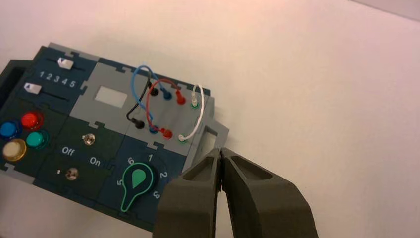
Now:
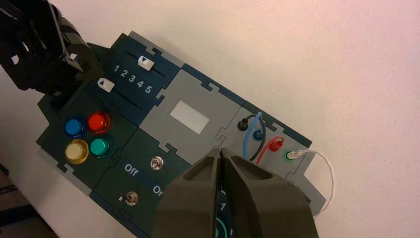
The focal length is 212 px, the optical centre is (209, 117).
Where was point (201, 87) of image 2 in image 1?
[116, 71]
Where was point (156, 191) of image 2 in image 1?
[93, 162]
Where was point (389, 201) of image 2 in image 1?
[294, 129]
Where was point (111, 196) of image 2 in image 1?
[53, 177]
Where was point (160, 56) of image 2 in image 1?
[78, 56]
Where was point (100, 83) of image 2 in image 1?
[26, 87]
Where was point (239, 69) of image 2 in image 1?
[157, 59]
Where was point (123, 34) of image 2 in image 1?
[42, 46]
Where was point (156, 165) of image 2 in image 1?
[89, 141]
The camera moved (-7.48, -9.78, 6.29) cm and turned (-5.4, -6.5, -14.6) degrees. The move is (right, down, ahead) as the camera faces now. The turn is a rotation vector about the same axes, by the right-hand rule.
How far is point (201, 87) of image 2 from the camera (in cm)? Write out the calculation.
Match in image 1: (116, 71)
Lens distortion: small
With the camera's turn undone = (116, 71) rotated by (5.4, 6.5, 14.6) degrees = (158, 33)
Shift in y = 33 - 87 = -54 px
Pixels from centre = 33 - 117 = -84 px
Depth = (focal length · move down - pixels from centre · move ahead) / shift = (212 · (-9.78) - (-84) · 6.29) / (-54) = (-2073.36 - (-528.36)) / (-54) = -1545 / (-54) = 28.6 cm
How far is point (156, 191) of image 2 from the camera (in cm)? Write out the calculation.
Match in image 1: (93, 162)
Lens distortion: small
With the camera's turn undone = (93, 162) rotated by (5.4, 6.5, 14.6) degrees = (119, 114)
Shift in y = 114 - 191 = -77 px
Pixels from centre = 114 - 117 = -3 px
Depth = (focal length · move down - pixels from centre · move ahead) / shift = (212 · (-9.78) - (-3) · 6.29) / (-77) = (-2073.36 - (-18.87)) / (-77) = -2054.49 / (-77) = 26.7 cm
